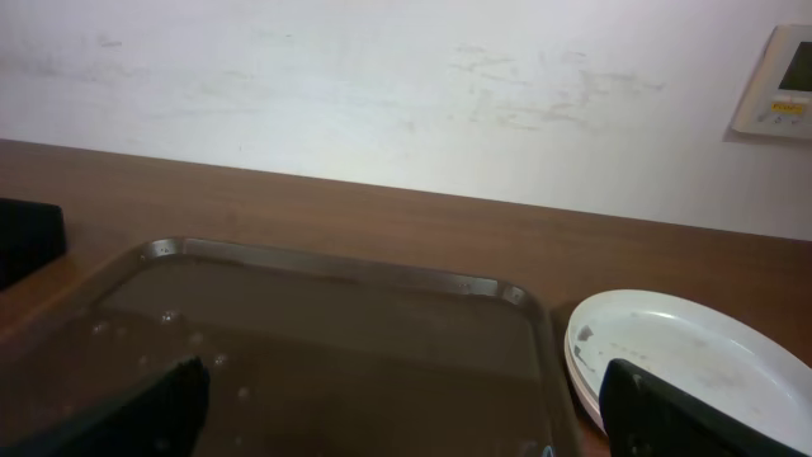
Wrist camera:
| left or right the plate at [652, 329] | right |
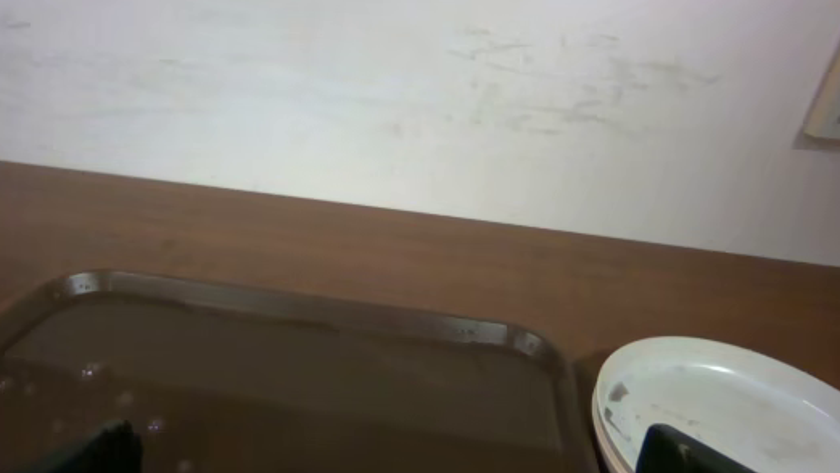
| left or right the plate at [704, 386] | right |
